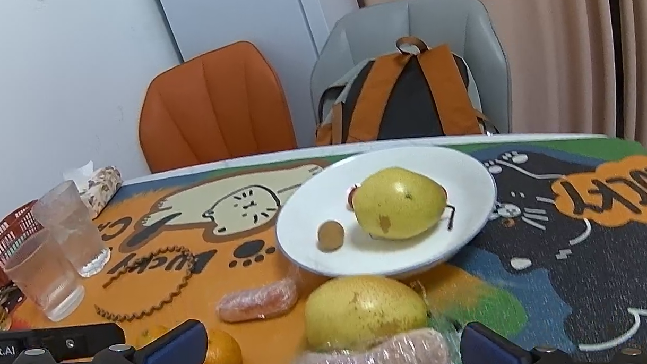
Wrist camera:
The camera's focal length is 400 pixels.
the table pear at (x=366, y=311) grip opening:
4.6 cm
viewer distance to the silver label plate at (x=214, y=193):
not in this picture
